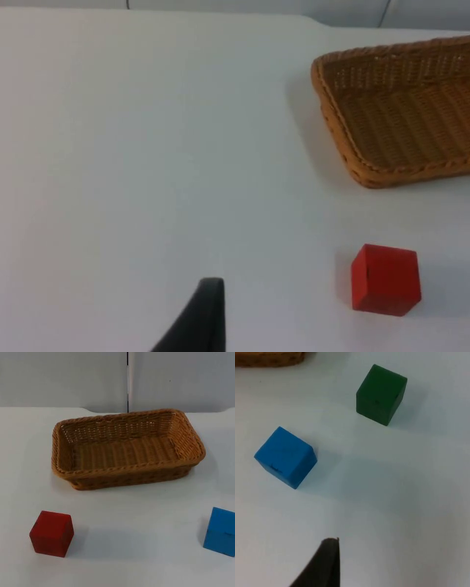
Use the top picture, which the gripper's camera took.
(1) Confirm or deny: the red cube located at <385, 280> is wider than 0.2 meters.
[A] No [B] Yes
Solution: A
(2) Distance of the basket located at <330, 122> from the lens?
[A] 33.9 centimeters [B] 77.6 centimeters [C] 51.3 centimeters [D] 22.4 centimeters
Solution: C
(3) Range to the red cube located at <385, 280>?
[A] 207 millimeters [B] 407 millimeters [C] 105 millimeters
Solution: B
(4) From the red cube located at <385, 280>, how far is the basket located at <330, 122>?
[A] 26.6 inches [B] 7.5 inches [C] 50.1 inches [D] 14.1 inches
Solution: B
